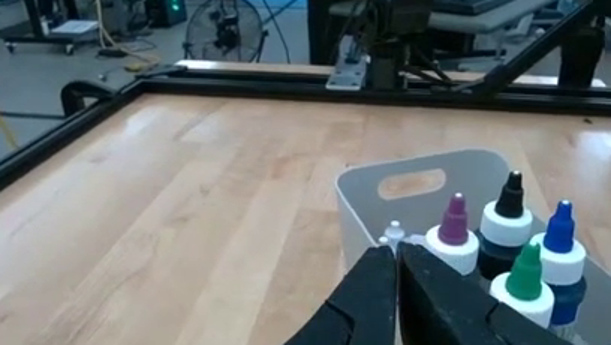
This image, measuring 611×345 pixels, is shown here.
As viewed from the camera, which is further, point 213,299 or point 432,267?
point 213,299

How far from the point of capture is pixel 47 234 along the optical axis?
45.1 centimetres

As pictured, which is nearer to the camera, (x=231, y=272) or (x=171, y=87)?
(x=231, y=272)

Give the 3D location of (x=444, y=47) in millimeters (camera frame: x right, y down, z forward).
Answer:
(284, -255, 969)

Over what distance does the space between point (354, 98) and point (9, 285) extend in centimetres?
48.9

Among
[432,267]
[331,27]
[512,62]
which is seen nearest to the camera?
[432,267]

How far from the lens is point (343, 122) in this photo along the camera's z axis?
2.176 ft

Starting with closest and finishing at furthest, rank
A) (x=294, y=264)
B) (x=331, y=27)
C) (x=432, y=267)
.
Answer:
1. (x=432, y=267)
2. (x=294, y=264)
3. (x=331, y=27)

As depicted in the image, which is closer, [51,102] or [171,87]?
[171,87]

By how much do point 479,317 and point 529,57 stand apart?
2.187ft

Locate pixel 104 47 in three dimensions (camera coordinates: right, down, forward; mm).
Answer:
(-1776, -1110, 4447)

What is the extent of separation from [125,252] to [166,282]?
2.36 inches

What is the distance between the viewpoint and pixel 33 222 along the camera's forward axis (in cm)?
46.9

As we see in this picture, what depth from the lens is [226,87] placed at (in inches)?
29.86

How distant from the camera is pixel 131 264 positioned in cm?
40.8

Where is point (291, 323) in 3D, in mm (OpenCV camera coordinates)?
(-9, 106, 344)

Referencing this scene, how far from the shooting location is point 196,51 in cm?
359.2

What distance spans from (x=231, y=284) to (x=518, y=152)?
0.39 metres

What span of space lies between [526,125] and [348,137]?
0.828ft

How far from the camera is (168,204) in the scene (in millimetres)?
490

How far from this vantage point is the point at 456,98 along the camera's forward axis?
69.6cm

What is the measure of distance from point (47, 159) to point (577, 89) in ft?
2.42

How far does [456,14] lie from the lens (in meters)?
0.95
